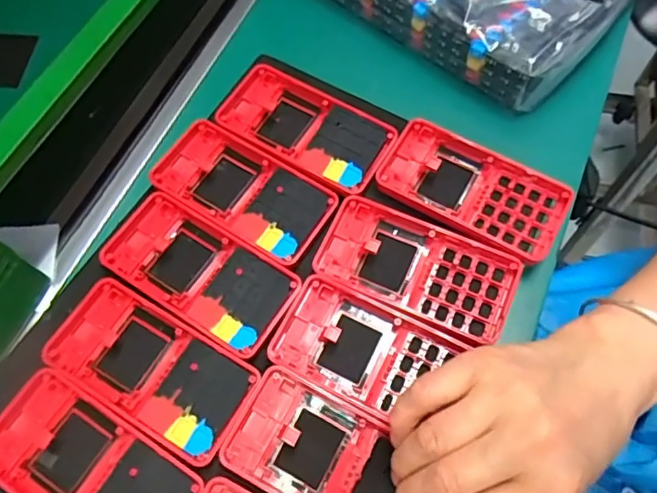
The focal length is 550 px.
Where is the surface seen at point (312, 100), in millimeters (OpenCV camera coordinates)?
(-12, -110, 412)

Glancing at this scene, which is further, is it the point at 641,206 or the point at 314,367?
the point at 641,206

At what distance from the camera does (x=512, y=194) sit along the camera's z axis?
376mm

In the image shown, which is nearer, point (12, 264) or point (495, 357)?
point (495, 357)

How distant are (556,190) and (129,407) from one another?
305 mm

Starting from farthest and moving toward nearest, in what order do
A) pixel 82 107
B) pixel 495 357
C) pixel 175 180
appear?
pixel 82 107 → pixel 175 180 → pixel 495 357

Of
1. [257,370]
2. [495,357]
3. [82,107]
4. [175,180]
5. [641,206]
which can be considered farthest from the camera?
[641,206]

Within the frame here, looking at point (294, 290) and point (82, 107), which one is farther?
point (82, 107)

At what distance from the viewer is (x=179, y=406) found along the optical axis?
1.050 ft

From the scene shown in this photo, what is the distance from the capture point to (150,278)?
35.8 cm

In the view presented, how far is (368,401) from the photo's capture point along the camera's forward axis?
0.321 metres

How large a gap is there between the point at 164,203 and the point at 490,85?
253 millimetres

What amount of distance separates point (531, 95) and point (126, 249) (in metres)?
0.305

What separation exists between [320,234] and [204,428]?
5.48 inches

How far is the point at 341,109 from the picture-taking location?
0.400 meters

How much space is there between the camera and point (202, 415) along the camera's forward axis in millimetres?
318

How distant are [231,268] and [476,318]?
157 millimetres

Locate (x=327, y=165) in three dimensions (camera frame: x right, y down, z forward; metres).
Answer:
(-0.001, -0.056, 0.382)

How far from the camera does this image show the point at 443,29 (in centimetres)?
40.6

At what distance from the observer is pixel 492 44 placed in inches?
15.49

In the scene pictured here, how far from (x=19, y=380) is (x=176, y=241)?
126 mm

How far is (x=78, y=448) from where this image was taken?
31.9 centimetres

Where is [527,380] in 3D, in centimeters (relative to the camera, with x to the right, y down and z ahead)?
(9.2, 6.2, 25.6)
